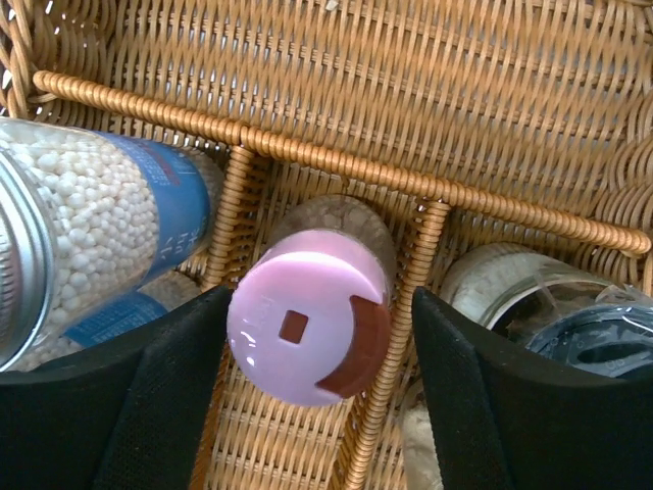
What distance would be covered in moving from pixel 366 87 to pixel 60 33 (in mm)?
139

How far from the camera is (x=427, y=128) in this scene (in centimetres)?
20.3

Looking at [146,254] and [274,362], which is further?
[146,254]

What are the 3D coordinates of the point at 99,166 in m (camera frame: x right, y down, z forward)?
(-0.063, -0.020, 0.106)

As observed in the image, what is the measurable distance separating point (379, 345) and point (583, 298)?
0.204 feet

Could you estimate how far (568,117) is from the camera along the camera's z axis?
198mm

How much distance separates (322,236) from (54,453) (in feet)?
0.224

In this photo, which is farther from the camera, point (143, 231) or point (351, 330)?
point (143, 231)

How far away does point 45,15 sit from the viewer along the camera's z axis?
0.162 meters

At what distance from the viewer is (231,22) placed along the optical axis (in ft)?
0.649

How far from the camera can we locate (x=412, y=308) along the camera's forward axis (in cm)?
14.9

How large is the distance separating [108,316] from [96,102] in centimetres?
8.4

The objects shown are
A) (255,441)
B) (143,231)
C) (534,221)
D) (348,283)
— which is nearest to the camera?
(348,283)

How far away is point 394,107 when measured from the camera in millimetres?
202

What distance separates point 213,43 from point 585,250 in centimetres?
21.6

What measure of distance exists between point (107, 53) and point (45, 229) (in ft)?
0.536

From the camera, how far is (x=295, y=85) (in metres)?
0.202

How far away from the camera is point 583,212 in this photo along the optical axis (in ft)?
0.674

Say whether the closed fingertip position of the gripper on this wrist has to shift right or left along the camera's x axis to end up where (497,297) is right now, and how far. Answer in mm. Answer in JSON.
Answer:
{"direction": "right", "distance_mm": 64}

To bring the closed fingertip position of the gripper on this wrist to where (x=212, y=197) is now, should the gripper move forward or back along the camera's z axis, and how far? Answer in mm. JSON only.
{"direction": "forward", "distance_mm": 31}

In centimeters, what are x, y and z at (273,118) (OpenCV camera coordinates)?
(-3.2, -6.3, 20.6)

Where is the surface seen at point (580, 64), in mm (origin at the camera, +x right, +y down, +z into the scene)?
(119, -86, 192)

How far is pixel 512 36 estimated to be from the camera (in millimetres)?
194

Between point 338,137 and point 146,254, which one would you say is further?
point 338,137

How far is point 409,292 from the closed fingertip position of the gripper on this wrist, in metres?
0.041

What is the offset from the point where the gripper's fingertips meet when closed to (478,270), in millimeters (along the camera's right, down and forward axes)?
(70, -7, 30)

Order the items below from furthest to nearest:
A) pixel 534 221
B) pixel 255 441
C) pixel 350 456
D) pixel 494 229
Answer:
pixel 255 441 → pixel 494 229 → pixel 350 456 → pixel 534 221
